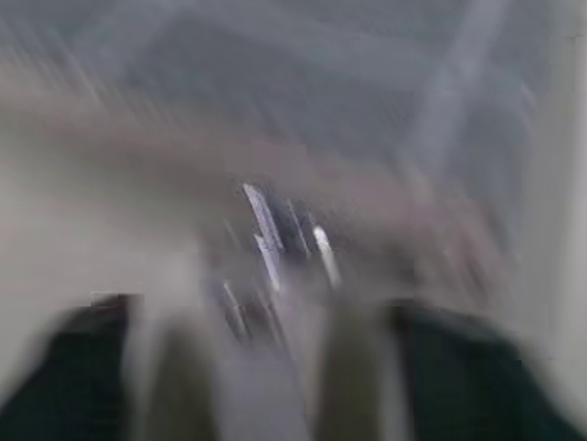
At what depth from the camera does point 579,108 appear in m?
0.131

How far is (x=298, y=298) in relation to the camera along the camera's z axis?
0.336 feet

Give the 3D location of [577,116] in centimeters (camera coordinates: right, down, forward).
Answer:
(5.0, -1.8, 12.9)

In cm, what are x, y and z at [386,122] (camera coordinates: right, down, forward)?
(1.4, -1.6, 11.2)

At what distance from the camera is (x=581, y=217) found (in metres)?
0.114

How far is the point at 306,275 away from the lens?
4.07 inches

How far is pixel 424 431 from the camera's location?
0.078 meters

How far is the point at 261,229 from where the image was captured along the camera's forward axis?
104 mm

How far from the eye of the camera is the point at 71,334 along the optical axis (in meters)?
0.082

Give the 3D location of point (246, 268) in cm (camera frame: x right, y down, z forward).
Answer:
(-0.7, 0.7, 10.2)

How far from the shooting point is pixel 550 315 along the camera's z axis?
0.337ft

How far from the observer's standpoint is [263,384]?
88 millimetres
